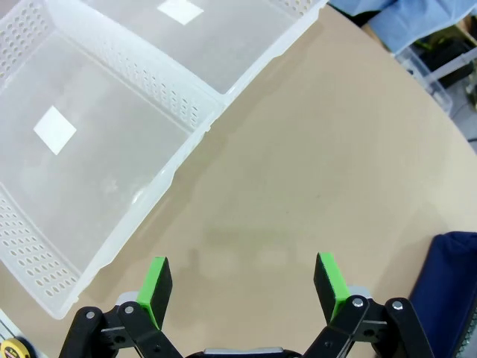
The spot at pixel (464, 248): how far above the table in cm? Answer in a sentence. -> Its height is 5.1 centimetres.
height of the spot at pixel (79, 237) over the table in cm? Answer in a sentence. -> It's 0.0 centimetres up.
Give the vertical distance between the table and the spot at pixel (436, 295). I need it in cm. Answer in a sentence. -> Its height is 3.6 centimetres.
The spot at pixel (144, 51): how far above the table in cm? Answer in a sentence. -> Its height is 7.5 centimetres.
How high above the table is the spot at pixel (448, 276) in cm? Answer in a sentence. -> Its height is 4.0 centimetres.
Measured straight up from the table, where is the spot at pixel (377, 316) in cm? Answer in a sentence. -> It's 17.3 centimetres up.
